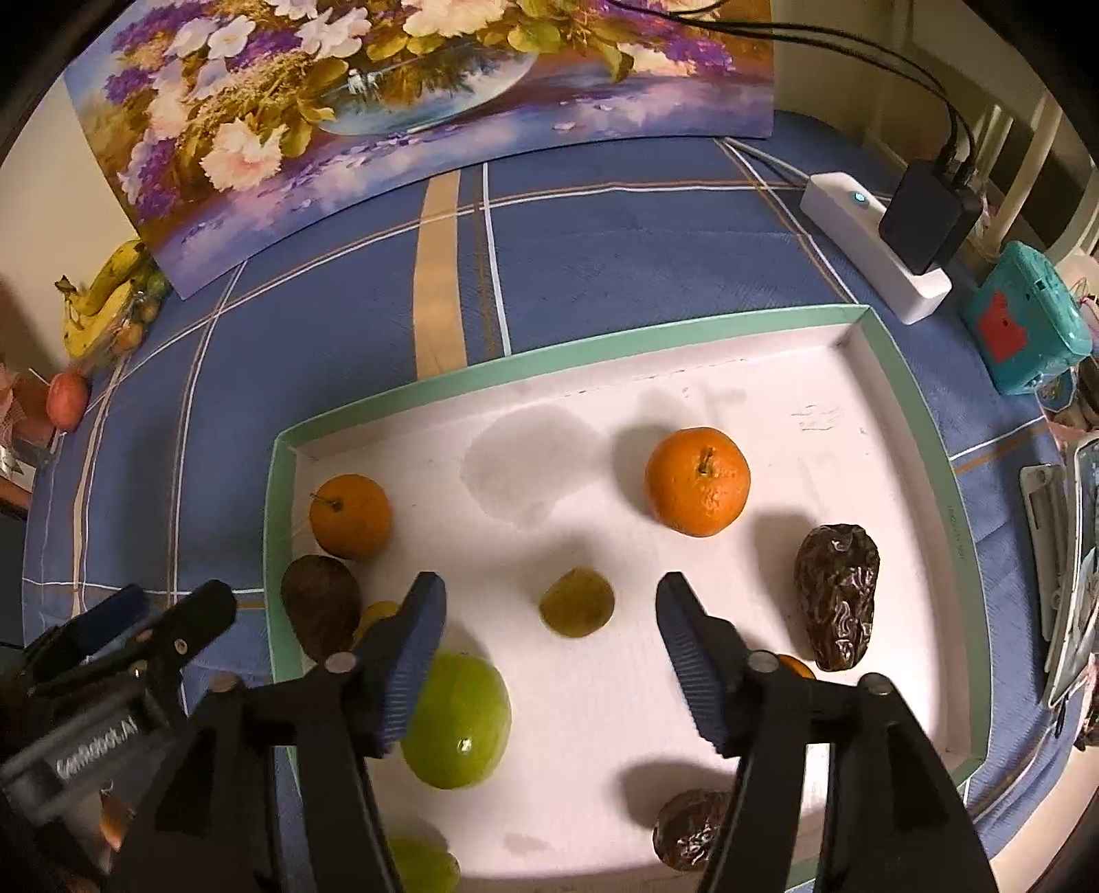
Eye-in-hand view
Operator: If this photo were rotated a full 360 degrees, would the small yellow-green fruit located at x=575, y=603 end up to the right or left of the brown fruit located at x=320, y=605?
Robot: Right
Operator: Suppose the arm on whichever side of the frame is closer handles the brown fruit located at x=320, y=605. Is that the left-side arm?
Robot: Yes
